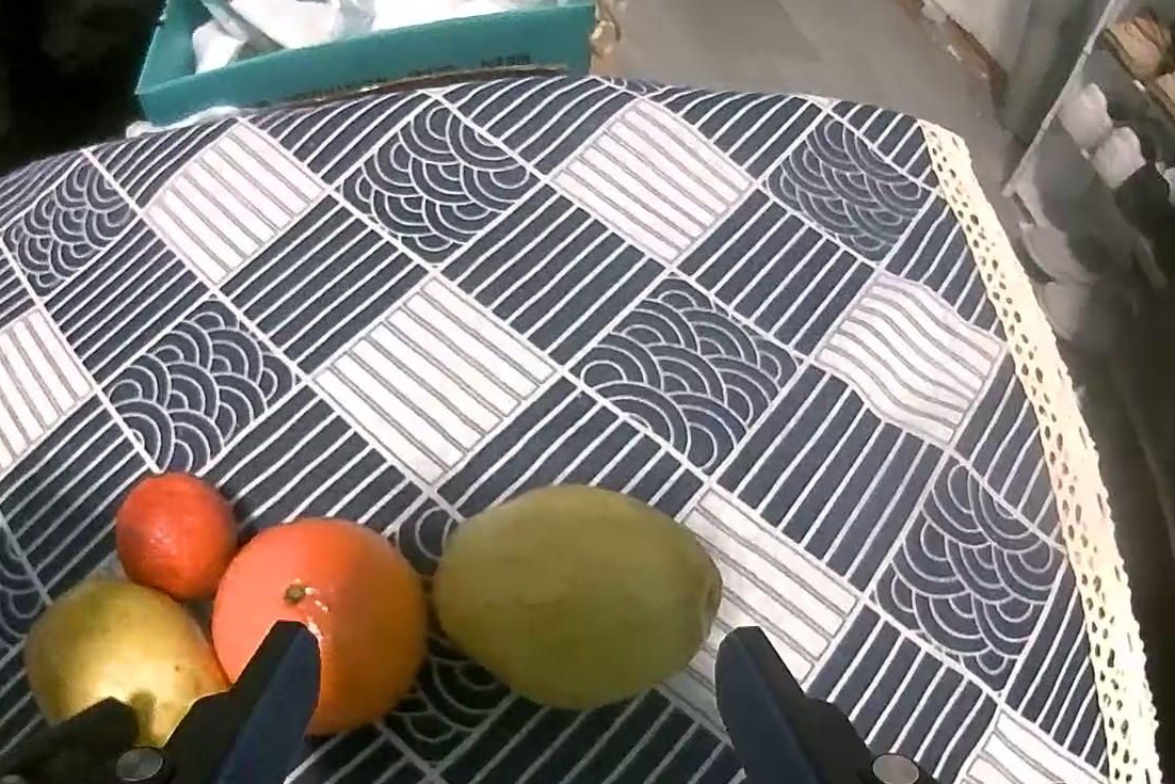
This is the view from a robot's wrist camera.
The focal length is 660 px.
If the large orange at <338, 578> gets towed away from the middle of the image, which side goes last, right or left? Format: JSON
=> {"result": "right"}
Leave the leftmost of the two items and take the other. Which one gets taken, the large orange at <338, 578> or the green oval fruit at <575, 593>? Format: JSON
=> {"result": "the green oval fruit"}
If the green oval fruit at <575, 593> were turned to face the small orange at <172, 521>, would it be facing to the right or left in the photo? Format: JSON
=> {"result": "left"}
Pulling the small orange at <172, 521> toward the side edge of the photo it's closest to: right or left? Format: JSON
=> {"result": "left"}
